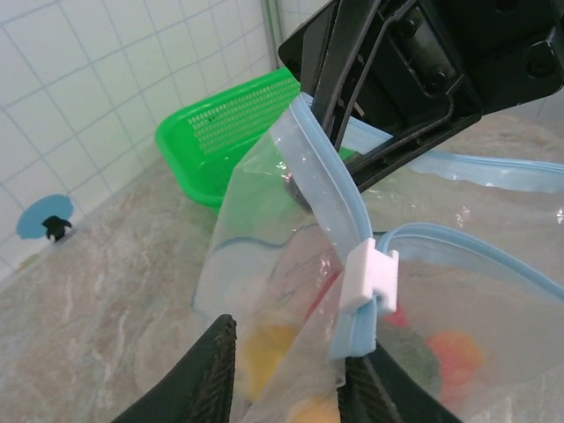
Along the viewing direction, how far away is point (x=415, y=35)?
(a) 1 centimetre
(b) 6 centimetres
(c) 3 centimetres
(d) 12 centimetres
(d) 12 centimetres
Farther one, point (x=34, y=284) or point (x=107, y=144)?
(a) point (x=107, y=144)
(b) point (x=34, y=284)
(a) point (x=107, y=144)
What's the depth to point (x=522, y=218)?
(a) 23 centimetres
(b) 44 centimetres
(b) 44 centimetres
What is the distance between the camera and point (x=42, y=399)?
(a) 37 centimetres
(b) 77 centimetres
(a) 37 centimetres
Tell me the distance from the viewpoint to point (x=93, y=144).
(a) 31 centimetres
(b) 58 centimetres
(b) 58 centimetres
i need the depth for point (x=563, y=133)
(a) 12 centimetres
(b) 20 centimetres
(c) 54 centimetres
(d) 33 centimetres
(c) 54 centimetres
